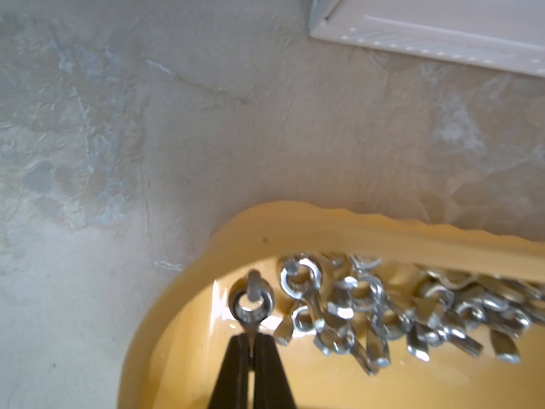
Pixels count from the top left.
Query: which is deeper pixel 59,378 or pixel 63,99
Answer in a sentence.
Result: Looking at pixel 59,378 and pixel 63,99, the one further back is pixel 59,378.
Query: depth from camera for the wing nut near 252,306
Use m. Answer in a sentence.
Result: The camera sees the wing nut near 252,306 at a depth of 0.127 metres.
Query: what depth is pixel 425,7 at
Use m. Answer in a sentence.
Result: From the lens, pixel 425,7 is about 0.076 metres away.
